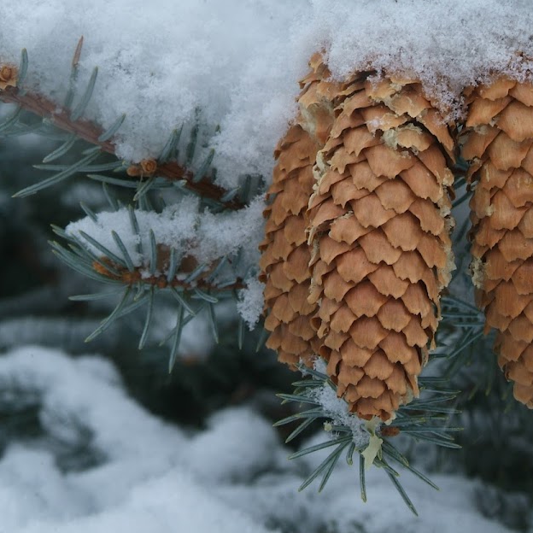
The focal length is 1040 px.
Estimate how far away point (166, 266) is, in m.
0.288
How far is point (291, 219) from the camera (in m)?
0.261
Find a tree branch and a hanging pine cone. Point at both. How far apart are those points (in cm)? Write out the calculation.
Tree branch: at (81, 131), depth ≈ 28.1 cm
Hanging pine cone: at (380, 242), depth ≈ 23.5 cm
Gap in the image plane ≈ 8.7 cm
Depth gap = 28.1 − 23.5 = 4.6 cm
Straight-line distance = √(gap in the image plane² + depth gap²) = √(8.7² + 4.6²) = 9.8 cm
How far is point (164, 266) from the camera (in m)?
0.288
